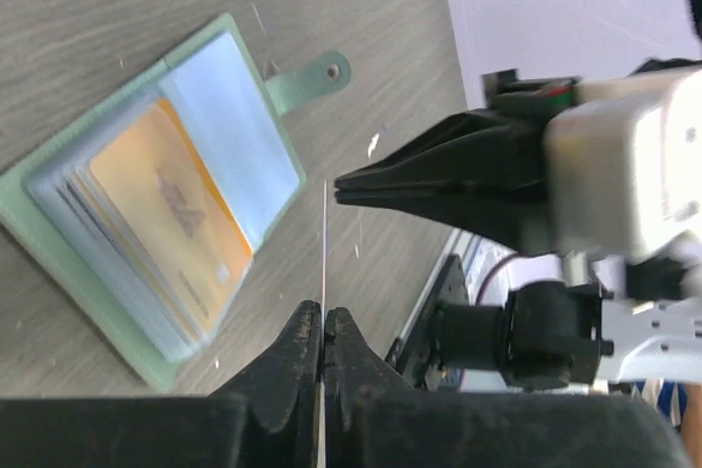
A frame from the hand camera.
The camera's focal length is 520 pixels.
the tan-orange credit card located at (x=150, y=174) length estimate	0.084 m
